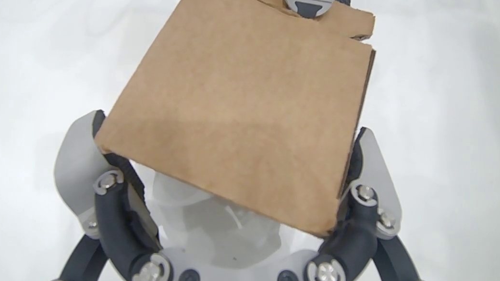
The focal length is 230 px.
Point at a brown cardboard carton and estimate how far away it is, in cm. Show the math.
Pixel: (243, 102)
Opposite edges: (150, 47), (355, 129)
Apparent size = sqrt((355 - 150)^2 + (129 - 47)^2) = 221 px
True size ≈ 8.9 cm
Depth = focal length * true size / apparent size = 230 * 8.9 / 221 = 9.3 cm
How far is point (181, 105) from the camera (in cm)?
8.4
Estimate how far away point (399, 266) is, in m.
0.072
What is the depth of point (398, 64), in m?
0.199
